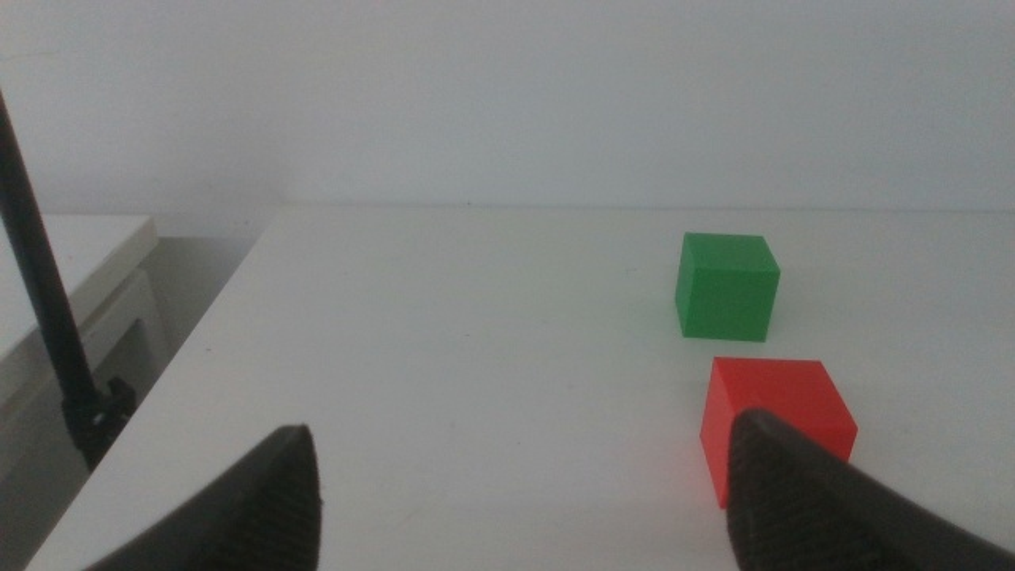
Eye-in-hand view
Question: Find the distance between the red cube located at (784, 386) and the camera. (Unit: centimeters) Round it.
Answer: I'd say 32 centimeters.

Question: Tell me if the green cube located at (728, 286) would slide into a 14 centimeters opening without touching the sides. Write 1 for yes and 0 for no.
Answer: 1

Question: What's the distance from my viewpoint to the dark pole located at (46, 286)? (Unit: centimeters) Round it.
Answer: 43 centimeters.

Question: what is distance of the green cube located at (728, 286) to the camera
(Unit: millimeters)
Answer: The green cube located at (728, 286) sits about 443 millimeters away.

